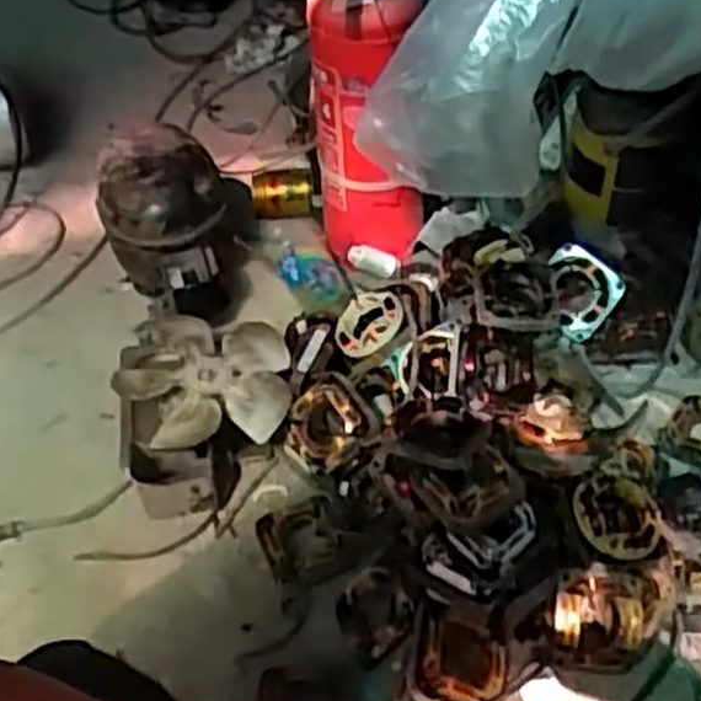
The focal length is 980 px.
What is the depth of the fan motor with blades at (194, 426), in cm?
105.1
